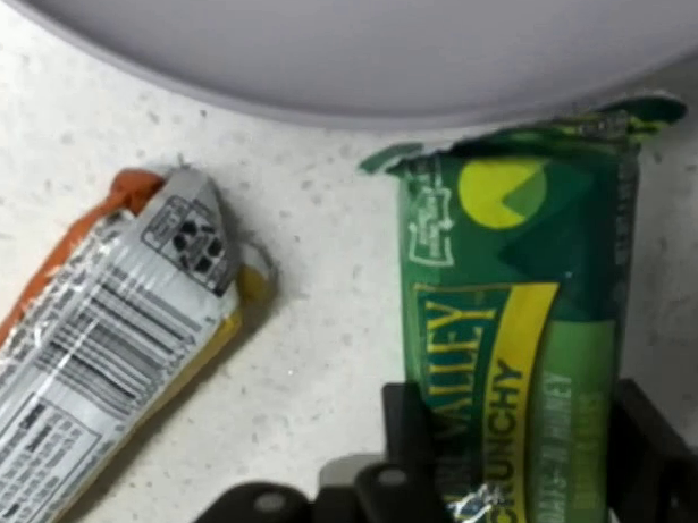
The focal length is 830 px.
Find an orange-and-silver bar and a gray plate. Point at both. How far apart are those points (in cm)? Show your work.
Orange-and-silver bar: pixel (69, 368), depth ≈ 18.8 cm
Gray plate: pixel (398, 26), depth ≈ 17.5 cm
Offset in the image plane ≈ 10.3 cm
Depth offset = 18.8 - 17.5 = 1.3 cm
Straight-line distance = √(offset in the image plane² + depth offset²) = √(10.3² + 1.3²) = 10.4 cm
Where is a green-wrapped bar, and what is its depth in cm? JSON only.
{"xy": [501, 243], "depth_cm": 14.0}
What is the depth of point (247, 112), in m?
0.177
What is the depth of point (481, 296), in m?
0.143
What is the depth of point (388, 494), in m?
0.124
